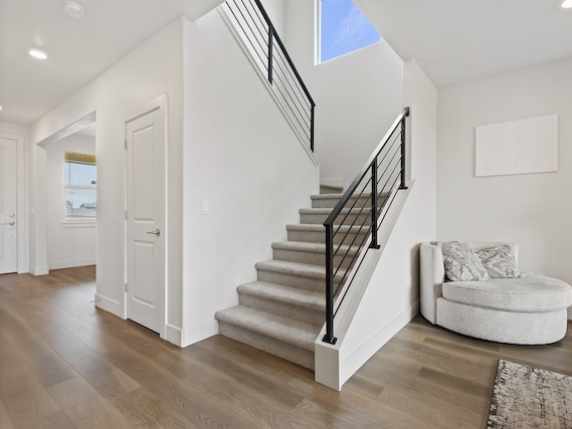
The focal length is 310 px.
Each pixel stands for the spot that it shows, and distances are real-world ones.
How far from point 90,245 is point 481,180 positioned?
288 inches

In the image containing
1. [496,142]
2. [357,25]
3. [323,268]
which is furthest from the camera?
[357,25]

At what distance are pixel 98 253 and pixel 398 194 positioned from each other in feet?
11.3

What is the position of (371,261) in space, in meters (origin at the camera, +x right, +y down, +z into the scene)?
(0.68, 0.38, 2.43)

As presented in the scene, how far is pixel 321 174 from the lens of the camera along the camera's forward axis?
5.07 metres

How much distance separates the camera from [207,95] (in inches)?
108

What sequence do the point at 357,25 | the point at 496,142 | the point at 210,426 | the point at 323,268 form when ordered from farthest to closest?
the point at 357,25 > the point at 496,142 > the point at 323,268 > the point at 210,426

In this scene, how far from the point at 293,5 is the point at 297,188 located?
383 cm

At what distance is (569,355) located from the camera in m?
2.31

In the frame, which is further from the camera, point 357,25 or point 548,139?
point 357,25

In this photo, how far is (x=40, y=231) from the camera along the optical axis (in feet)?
19.0

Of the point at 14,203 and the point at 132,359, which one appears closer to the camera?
the point at 132,359

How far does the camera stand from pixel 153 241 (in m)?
2.90

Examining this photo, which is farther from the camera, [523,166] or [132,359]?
[523,166]

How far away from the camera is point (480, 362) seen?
2.23 m

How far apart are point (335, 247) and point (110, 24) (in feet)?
9.26

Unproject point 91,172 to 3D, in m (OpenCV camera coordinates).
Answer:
(-4.18, -0.91, 6.90)

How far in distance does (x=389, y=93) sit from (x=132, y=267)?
393 cm

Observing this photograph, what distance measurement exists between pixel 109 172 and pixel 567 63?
5.03 m

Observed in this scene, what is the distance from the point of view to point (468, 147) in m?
3.68

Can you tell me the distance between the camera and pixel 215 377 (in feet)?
6.91

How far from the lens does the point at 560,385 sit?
188 cm

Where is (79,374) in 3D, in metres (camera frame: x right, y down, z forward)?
(-1.41, 1.10, 2.19)
